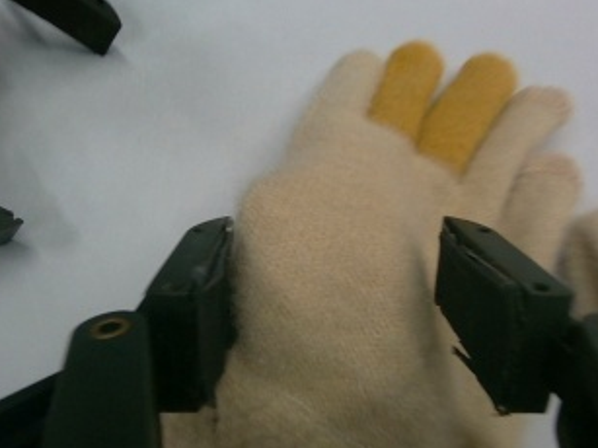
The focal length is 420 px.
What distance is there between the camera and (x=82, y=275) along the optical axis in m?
0.14

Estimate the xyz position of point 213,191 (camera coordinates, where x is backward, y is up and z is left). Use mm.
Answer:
(-152, 11, 31)

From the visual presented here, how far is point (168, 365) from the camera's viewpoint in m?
0.07

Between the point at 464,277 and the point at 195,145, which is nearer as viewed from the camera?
the point at 464,277

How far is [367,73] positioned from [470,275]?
0.10 metres

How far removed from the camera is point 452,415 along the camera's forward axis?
8.7 centimetres

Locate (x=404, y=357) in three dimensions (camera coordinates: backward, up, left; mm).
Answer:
(-86, -27, -21)

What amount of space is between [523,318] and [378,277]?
1.25 inches

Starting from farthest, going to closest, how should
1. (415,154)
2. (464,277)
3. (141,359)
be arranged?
(415,154) → (464,277) → (141,359)

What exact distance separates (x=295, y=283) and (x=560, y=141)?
12.8 cm

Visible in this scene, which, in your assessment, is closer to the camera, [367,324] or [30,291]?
[367,324]

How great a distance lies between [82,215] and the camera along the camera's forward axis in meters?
0.15

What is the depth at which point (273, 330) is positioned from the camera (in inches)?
3.39

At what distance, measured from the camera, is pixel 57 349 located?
0.13 m

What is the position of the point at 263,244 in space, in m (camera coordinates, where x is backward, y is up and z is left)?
(-0.093, -0.005, 0.008)

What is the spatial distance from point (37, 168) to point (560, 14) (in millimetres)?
231

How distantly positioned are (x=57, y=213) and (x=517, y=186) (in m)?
0.16

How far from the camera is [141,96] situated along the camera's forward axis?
6.87 inches

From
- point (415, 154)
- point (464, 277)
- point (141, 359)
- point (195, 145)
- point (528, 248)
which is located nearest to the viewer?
point (141, 359)

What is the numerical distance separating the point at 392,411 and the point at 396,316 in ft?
0.06

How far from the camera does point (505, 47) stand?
181mm

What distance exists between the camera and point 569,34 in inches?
7.27

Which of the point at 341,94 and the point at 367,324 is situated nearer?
the point at 367,324
